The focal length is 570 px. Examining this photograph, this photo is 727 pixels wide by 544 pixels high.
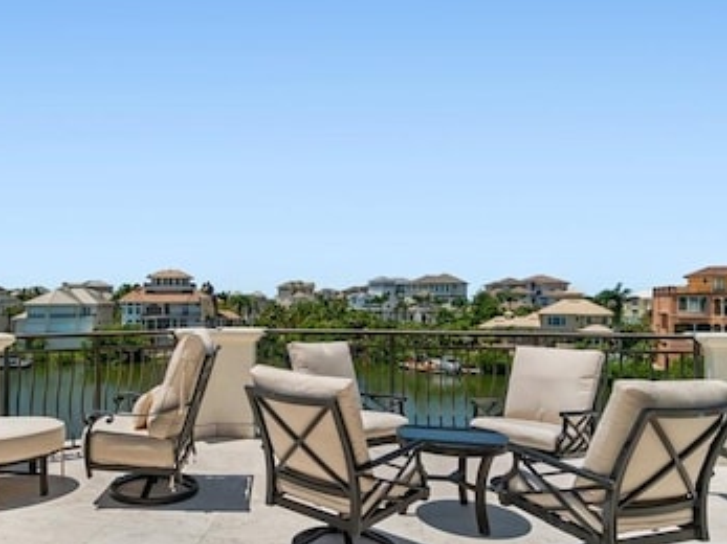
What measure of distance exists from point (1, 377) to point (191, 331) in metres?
2.06

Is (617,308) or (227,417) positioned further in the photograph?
(617,308)

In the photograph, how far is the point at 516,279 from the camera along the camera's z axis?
7678 centimetres

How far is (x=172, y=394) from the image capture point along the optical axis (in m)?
3.92

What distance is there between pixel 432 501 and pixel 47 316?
42.4 metres

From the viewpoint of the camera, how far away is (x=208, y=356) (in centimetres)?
402

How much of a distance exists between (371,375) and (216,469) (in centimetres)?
230

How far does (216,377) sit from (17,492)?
7.52 feet

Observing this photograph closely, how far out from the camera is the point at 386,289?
3148 inches

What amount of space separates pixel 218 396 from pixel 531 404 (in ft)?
9.68

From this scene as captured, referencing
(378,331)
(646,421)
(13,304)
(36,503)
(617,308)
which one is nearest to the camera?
(646,421)

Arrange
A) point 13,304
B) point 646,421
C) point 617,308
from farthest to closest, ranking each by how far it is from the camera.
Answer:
point 617,308
point 13,304
point 646,421

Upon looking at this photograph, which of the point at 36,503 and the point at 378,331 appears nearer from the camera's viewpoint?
the point at 36,503

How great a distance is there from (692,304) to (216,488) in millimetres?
45135

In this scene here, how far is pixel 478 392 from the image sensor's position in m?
6.67

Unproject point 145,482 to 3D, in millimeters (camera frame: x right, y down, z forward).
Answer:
(-1726, 1687, 4204)

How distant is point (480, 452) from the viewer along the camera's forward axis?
12.4 ft

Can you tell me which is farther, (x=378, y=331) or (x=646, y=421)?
(x=378, y=331)

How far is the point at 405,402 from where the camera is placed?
5.60 metres

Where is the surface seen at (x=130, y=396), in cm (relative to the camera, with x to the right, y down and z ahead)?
(-209, 114, 479)

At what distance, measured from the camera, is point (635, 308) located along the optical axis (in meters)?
58.1

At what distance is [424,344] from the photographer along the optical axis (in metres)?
6.47

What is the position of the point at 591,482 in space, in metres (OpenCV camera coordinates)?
(1.07, 1.05, 3.05)
